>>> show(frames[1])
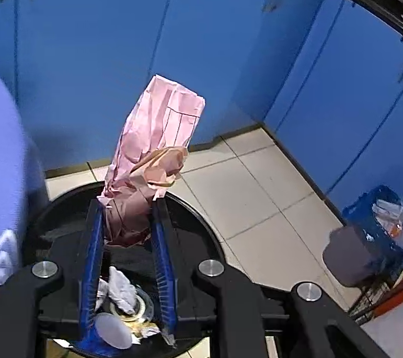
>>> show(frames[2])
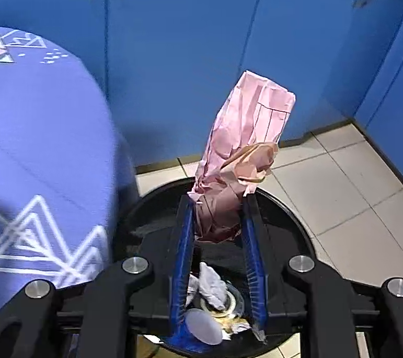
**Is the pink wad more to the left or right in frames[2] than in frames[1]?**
right

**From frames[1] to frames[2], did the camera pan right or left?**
left

